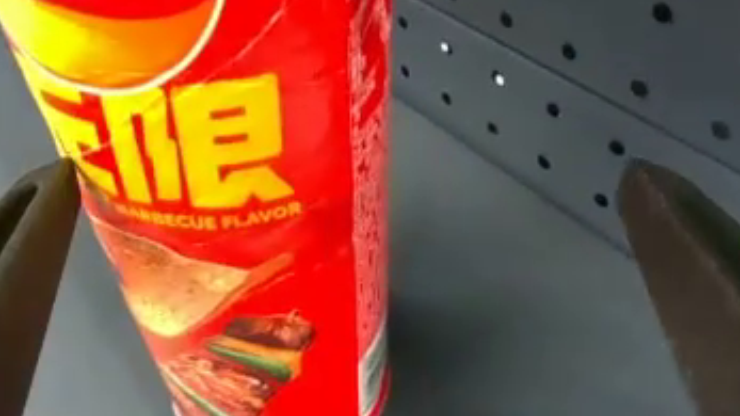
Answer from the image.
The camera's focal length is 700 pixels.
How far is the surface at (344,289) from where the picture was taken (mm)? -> around 149 mm
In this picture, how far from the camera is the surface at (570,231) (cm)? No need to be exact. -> around 26 cm
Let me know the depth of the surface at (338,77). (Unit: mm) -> around 111 mm
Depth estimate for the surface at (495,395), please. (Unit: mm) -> around 217 mm
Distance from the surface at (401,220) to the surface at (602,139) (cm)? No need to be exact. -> around 7 cm
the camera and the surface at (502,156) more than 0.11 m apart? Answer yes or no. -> yes
